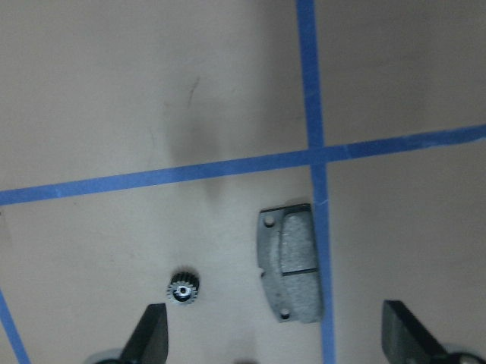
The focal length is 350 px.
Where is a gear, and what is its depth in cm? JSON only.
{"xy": [183, 288], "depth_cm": 24.9}
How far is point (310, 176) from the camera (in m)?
0.226
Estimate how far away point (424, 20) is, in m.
0.196
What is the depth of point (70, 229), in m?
0.242
